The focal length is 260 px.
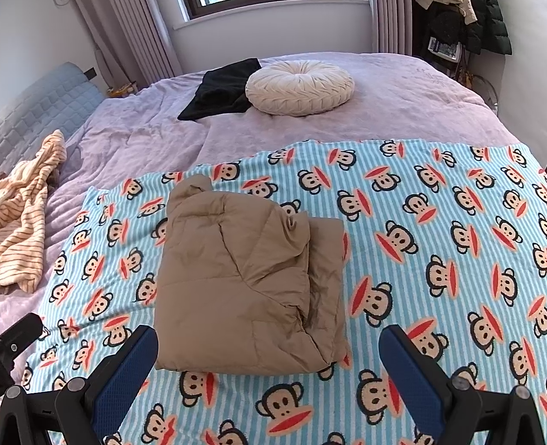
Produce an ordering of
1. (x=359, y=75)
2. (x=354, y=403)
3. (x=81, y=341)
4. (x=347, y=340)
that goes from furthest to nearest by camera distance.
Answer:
(x=359, y=75) → (x=81, y=341) → (x=347, y=340) → (x=354, y=403)

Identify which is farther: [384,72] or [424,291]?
[384,72]

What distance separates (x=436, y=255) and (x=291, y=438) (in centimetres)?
39.0

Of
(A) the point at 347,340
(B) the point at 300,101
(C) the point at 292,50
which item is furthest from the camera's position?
(C) the point at 292,50

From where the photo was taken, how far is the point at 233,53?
5.409ft

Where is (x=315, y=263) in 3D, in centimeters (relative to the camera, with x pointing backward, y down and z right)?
(-36.6, 5.8, 6.0)

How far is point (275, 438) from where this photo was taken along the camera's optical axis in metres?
0.270

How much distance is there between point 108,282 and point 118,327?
121 millimetres

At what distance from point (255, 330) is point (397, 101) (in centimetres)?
86.2

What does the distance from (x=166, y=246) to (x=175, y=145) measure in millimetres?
520

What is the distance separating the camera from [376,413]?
0.270 meters

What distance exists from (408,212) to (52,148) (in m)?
1.196

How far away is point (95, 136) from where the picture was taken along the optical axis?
0.955 metres

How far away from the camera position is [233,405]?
31.7 centimetres

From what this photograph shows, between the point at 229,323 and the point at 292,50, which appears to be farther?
the point at 292,50

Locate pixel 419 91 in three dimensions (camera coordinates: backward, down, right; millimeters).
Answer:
(-816, -524, 561)

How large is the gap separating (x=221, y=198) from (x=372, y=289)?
0.290 m

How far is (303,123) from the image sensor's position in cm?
74.2

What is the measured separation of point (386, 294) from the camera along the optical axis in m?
0.393

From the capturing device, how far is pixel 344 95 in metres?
0.756

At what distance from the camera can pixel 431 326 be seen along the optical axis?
0.337 m

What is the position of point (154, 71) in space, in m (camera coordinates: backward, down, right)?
(-1.586, -1.159, -0.866)
